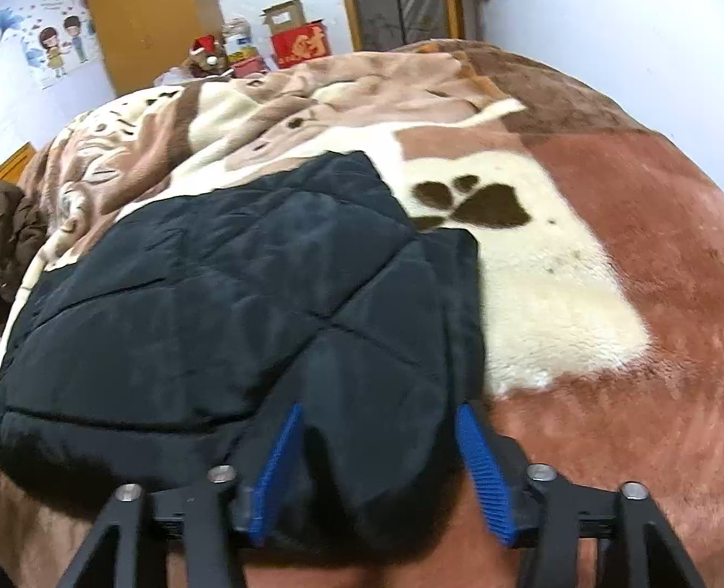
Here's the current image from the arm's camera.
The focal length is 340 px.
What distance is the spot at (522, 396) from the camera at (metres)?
About 0.18 m from the camera.
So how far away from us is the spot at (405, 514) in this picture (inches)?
I'd say 5 in.
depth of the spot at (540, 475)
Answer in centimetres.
Roughly 6 cm.
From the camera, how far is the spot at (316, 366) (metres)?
Estimated at 0.14 m.
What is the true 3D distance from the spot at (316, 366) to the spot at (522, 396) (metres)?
About 0.13 m, straight-line.
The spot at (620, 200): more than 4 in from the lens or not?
yes
